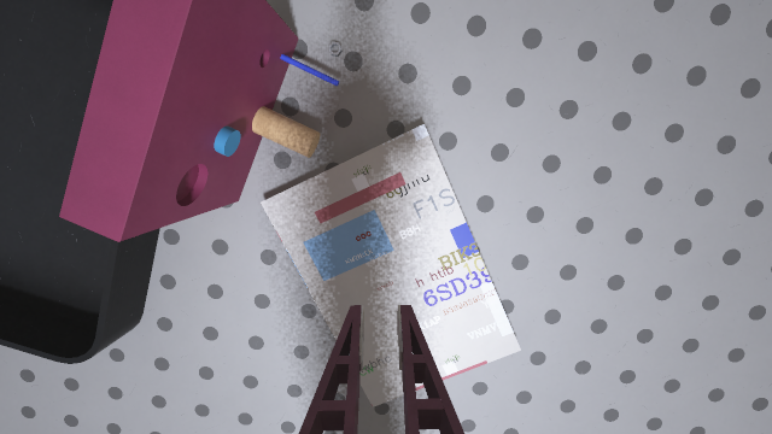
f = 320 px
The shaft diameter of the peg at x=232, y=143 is 1.9 centimetres.
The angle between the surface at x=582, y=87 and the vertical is 90 degrees.
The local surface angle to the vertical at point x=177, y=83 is 0 degrees.
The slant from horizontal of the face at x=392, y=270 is 0 degrees.
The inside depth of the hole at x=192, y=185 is 0.7 centimetres.
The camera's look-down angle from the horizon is 78 degrees.
